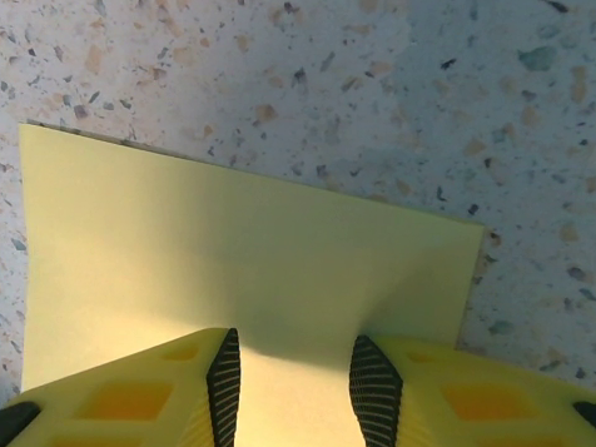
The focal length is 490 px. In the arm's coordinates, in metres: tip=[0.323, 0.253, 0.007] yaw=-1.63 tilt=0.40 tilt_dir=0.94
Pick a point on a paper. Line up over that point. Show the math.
Paper: pixel (157, 247)
Spot straight below the gripper: (306, 347)
Gap right in the image ≈ -0.033 m
Gap up in the image ≈ 0.016 m
Image right, in the arm's axes = (cos(yaw), sin(yaw)) = (cos(-1.63), sin(-1.63)) = (-0.059, -0.998)
Image up, in the arm's axes = (-sin(yaw), cos(yaw)) = (0.998, -0.059)
Move = gap right * image right + gap up * image up = -0.033 * (-0.059, -0.998) + 0.016 * (0.998, -0.059) = (0.018, 0.032) m
Target = tip + move = (0.323, 0.253) + (0.018, 0.032) = (0.341, 0.285) m
Length of the move = sqrt(0.018^2 + 0.032^2) = 0.037 m
Lined up before the move (within 0.02 m)? 0.037 >= 0.02, so no
